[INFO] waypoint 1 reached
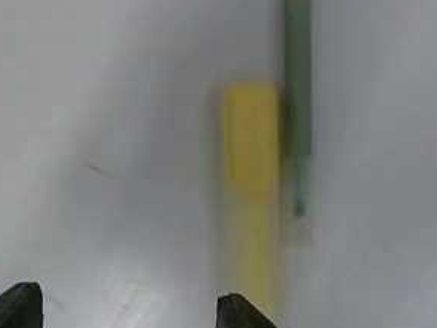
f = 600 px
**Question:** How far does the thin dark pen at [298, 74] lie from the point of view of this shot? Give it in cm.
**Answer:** 27

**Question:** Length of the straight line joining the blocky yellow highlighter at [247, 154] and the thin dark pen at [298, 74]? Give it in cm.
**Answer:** 4

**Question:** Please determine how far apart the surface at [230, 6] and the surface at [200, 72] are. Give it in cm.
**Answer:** 3

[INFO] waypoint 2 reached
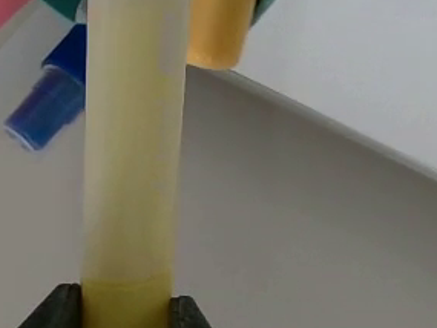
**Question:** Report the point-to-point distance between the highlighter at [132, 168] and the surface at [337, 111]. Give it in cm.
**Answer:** 23

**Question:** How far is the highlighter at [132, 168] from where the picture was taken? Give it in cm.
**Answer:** 12

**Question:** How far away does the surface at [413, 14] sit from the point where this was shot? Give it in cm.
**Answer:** 27

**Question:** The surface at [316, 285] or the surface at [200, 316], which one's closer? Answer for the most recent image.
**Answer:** surface at [200, 316]

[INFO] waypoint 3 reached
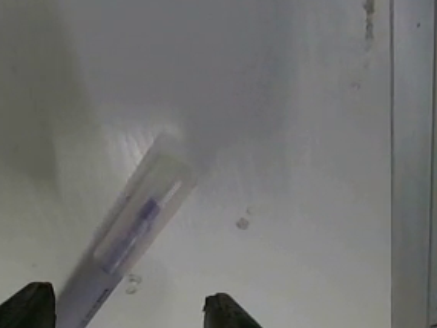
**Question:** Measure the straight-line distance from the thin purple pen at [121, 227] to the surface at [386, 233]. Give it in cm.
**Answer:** 8

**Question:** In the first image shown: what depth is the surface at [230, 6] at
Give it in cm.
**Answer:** 27

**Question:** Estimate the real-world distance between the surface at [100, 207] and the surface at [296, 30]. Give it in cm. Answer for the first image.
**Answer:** 11

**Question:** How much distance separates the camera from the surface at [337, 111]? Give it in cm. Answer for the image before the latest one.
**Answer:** 34

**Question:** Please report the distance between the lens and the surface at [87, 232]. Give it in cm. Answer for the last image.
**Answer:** 18

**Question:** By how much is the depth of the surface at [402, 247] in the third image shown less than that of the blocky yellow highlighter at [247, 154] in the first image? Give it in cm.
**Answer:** 6

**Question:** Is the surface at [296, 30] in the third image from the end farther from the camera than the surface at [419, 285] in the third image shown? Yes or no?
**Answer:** Yes.

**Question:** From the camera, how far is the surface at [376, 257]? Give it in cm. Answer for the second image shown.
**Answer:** 35

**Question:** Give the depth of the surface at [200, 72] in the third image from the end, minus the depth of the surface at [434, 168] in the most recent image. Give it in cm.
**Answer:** 8

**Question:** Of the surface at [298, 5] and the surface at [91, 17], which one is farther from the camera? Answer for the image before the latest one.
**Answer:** surface at [298, 5]

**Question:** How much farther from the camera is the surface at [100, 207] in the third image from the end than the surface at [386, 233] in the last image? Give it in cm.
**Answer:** 8

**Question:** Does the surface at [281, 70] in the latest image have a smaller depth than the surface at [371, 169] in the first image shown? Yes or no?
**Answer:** Yes.

